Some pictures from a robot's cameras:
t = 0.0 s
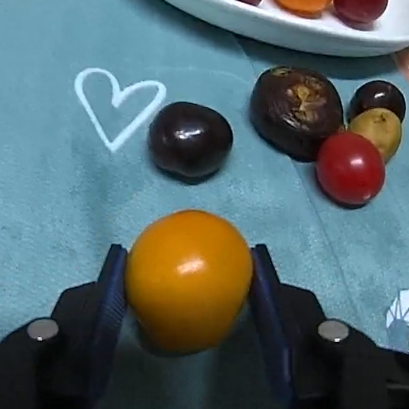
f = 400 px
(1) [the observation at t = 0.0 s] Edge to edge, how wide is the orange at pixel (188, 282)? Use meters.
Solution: around 0.034 metres
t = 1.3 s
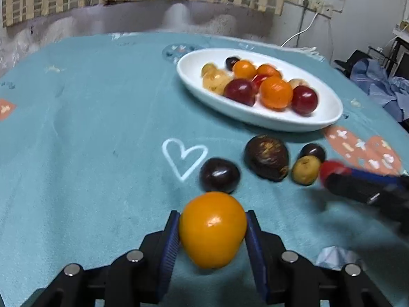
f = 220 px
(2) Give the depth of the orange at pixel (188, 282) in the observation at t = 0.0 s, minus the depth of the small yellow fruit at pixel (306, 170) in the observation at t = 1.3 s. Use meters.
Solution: -0.084 metres
